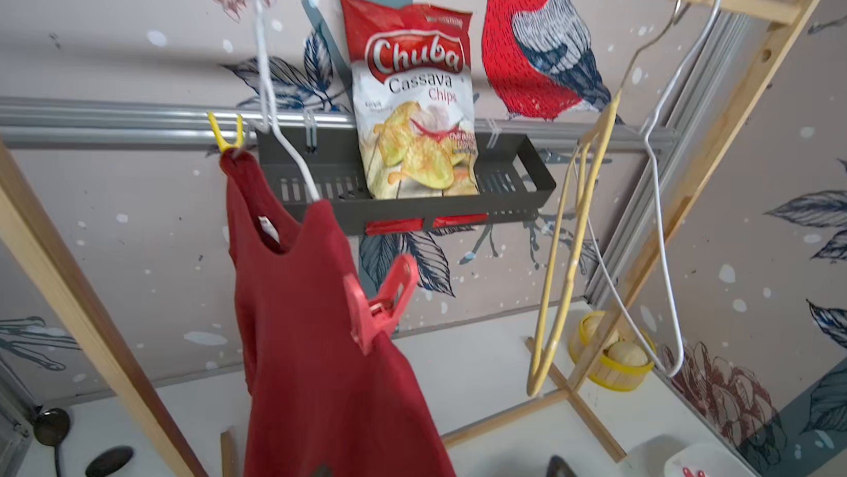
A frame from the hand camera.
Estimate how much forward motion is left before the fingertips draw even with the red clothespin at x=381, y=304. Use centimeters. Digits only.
5.9
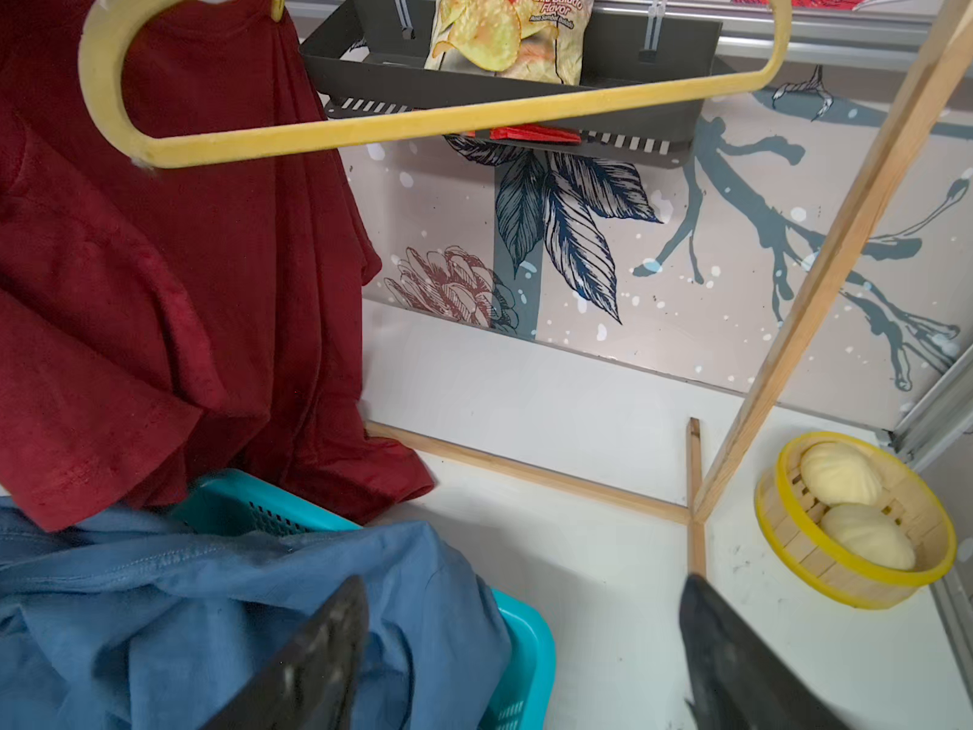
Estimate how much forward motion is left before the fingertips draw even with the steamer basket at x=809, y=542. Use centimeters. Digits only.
23.4
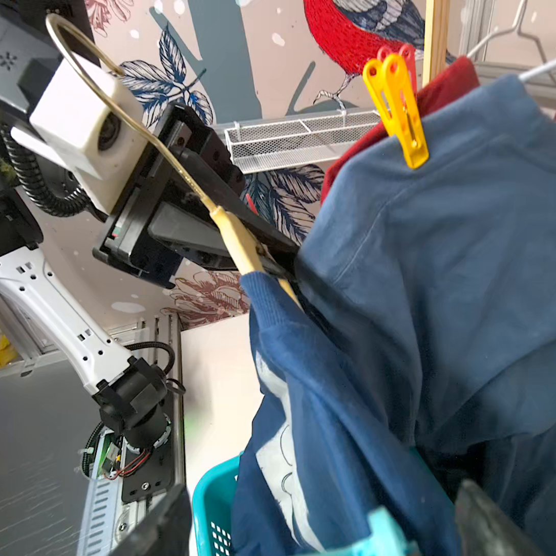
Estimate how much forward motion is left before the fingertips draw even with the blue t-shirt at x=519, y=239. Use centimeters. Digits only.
19.2
